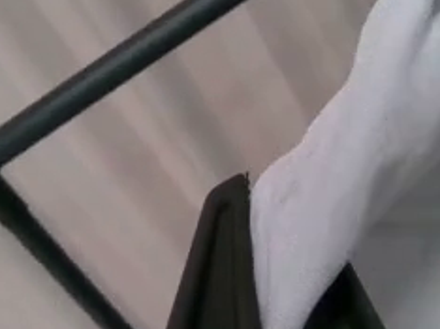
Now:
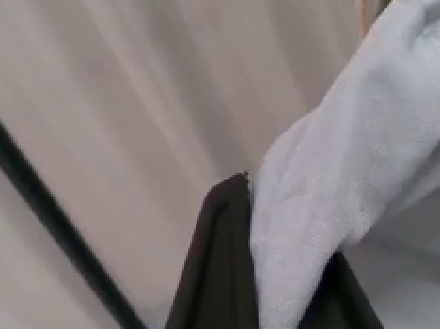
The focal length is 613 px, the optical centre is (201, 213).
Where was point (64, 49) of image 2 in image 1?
[101, 148]
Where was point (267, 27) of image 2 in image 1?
[291, 101]
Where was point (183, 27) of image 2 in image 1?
[210, 112]
